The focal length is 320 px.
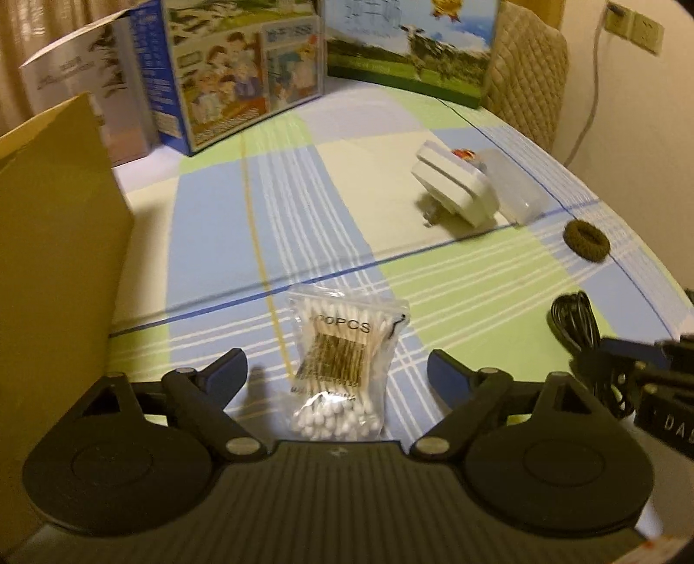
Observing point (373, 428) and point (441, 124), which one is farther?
point (441, 124)

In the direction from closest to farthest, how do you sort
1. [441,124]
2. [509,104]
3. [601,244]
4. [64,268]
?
[64,268] < [601,244] < [441,124] < [509,104]

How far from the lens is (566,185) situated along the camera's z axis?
30.4cm

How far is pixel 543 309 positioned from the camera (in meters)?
0.196

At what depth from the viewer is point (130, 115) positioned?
0.283 metres

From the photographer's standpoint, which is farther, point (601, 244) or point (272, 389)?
point (601, 244)

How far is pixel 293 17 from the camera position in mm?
301

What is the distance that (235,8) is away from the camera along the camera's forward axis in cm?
24.1

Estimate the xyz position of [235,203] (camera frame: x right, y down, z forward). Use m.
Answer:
(-0.088, -0.061, 0.264)

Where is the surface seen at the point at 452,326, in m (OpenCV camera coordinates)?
(0.070, 0.032, 0.191)

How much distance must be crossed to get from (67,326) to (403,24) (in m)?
0.534

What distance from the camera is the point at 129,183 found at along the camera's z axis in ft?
0.961

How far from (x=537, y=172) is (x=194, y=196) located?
369mm

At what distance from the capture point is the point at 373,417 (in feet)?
0.457

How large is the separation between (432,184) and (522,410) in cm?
17.3

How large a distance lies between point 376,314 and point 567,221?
0.758 feet

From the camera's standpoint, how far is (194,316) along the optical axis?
0.631ft

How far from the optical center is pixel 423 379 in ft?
0.552

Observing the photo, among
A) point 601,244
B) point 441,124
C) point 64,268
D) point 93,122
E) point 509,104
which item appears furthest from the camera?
point 509,104

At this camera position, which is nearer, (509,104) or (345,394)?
(345,394)

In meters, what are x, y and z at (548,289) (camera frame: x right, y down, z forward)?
(0.157, 0.011, 0.208)

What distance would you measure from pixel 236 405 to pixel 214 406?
9.3 centimetres

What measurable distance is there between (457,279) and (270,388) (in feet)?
0.464
